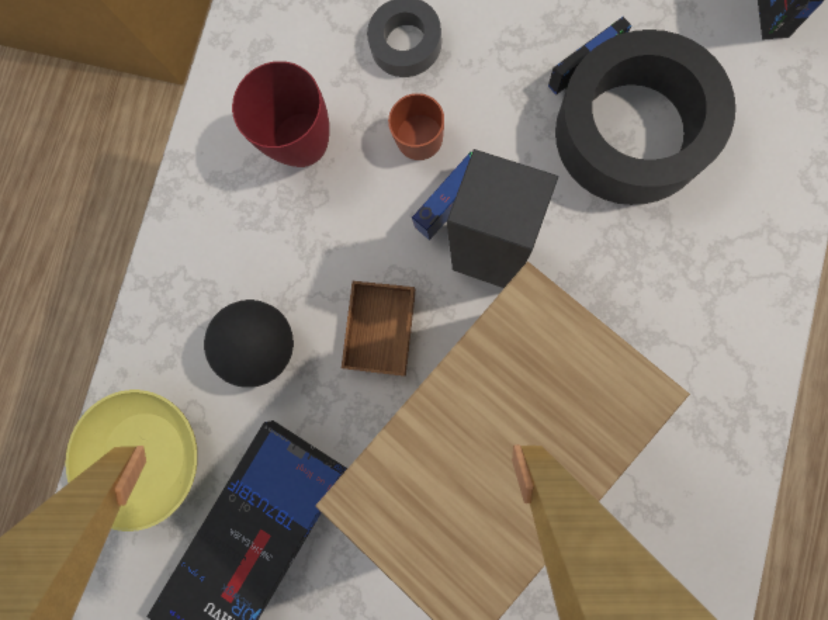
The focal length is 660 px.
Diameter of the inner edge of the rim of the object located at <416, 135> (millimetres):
38 millimeters
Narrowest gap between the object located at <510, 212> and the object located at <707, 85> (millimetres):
56 millimeters
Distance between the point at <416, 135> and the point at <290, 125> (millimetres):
102 millimeters
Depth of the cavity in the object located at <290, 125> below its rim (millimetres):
69 millimeters
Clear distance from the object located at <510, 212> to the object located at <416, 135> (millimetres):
57 millimeters
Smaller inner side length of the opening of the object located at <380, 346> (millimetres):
42 millimeters
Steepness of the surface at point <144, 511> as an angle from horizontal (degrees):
42 degrees
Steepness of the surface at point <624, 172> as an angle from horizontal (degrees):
0 degrees
